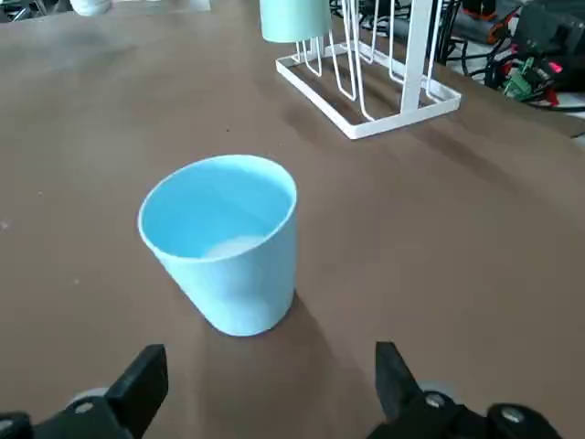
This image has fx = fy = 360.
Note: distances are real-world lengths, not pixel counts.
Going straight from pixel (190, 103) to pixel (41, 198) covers 20.4cm.
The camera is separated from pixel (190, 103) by 44.9cm.
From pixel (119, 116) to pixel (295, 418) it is 41.6cm.
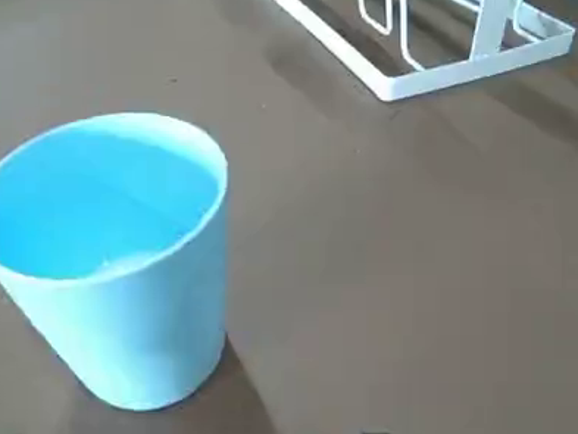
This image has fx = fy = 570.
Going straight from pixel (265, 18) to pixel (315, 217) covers 22.6cm.
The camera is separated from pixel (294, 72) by 37.4cm.
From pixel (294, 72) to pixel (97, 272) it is 21.4cm.
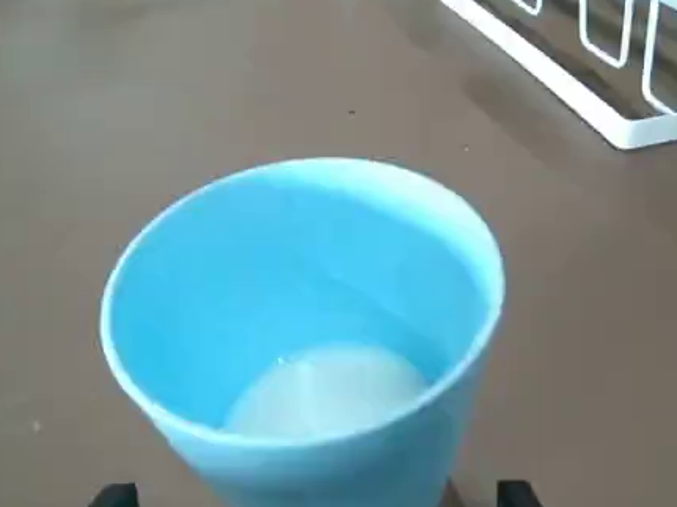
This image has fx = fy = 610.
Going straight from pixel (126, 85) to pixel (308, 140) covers 14.2cm.
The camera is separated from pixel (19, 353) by 22.0cm.
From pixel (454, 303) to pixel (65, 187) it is 23.2cm.
